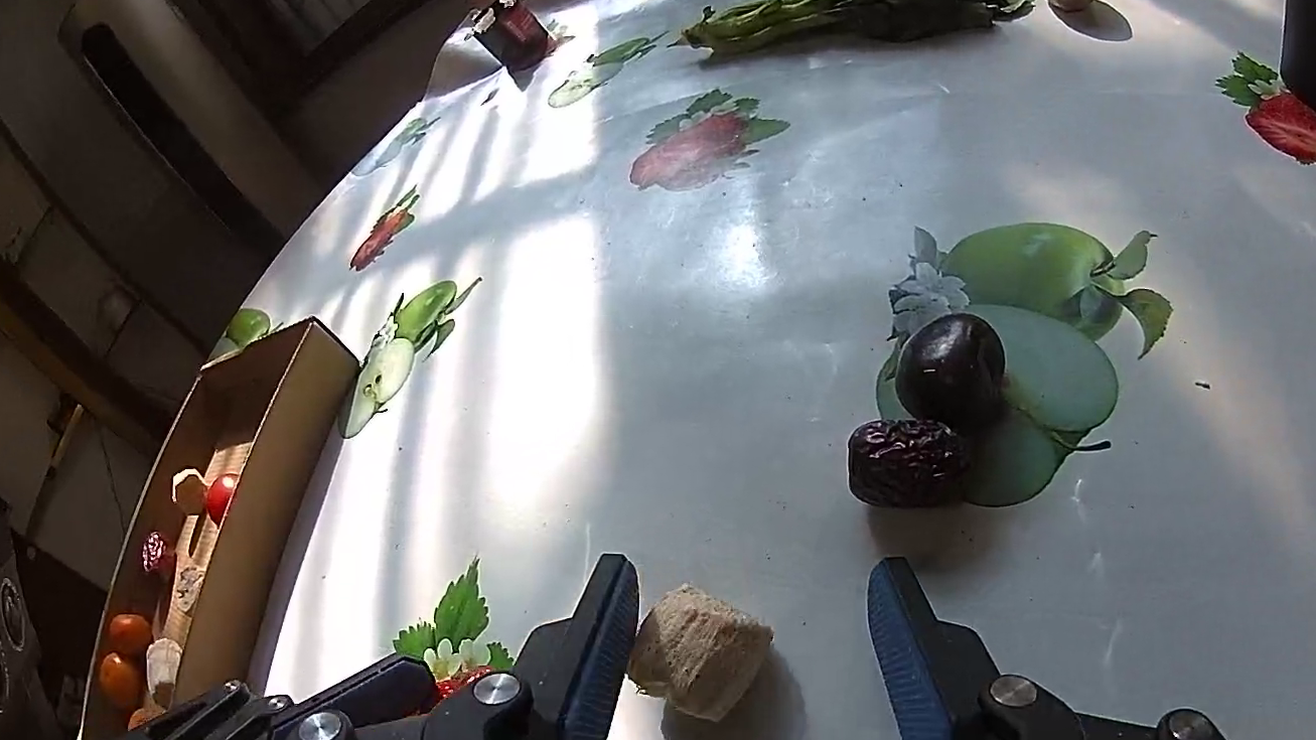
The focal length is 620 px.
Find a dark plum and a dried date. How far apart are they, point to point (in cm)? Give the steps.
Dark plum: at (951, 371), depth ≈ 12.6 cm
Dried date: at (905, 461), depth ≈ 12.3 cm
Offset in the image plane ≈ 2.2 cm
Depth offset = 12.6 - 12.3 = 0.3 cm
Straight-line distance = sqrt(offset in the image plane^2 + depth offset^2) = sqrt(2.2^2 + 0.3^2) = 2.2 cm
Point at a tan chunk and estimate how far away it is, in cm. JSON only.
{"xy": [704, 662], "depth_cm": 11.0}
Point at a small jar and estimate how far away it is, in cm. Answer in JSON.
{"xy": [513, 23], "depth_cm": 46.5}
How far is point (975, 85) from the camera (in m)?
0.21
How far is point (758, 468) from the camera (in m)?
0.15
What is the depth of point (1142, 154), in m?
0.16
